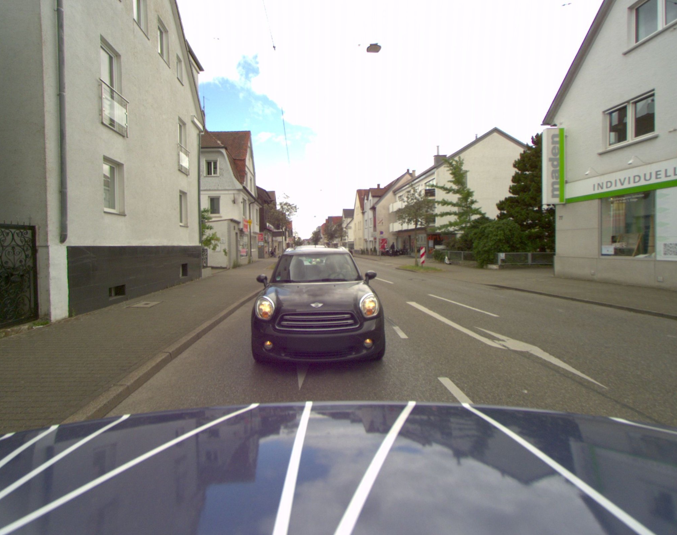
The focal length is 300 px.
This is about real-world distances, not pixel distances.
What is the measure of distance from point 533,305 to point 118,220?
1149cm

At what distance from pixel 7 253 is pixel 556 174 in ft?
56.8

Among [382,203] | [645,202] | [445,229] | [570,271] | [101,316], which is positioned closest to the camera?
[101,316]

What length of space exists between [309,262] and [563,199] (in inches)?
507

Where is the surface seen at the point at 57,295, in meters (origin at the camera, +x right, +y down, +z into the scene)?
(-5.56, 0.57, 5.52)

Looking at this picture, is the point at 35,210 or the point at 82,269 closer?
the point at 35,210

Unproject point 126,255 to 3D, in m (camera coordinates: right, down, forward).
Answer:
(-5.82, -0.34, 7.75)

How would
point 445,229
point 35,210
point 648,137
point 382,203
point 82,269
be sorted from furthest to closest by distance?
point 382,203
point 445,229
point 648,137
point 82,269
point 35,210

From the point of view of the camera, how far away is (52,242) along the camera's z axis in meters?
5.35

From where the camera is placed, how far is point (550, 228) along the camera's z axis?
18449 mm

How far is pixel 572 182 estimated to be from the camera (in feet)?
43.0

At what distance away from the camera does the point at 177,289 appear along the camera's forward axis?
11.0 m

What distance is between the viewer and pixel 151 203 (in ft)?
29.6

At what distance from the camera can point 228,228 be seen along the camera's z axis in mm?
20236

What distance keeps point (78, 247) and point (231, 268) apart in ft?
47.7

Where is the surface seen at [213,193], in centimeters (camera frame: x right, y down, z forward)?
(-971, -571, 2228)

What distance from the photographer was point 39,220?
201 inches

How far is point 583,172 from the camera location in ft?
41.2

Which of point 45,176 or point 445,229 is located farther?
point 445,229

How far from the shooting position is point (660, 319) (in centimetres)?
739

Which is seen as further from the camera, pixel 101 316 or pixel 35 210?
pixel 101 316

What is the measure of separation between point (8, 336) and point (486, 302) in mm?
10923

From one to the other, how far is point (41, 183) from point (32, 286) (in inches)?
75.4
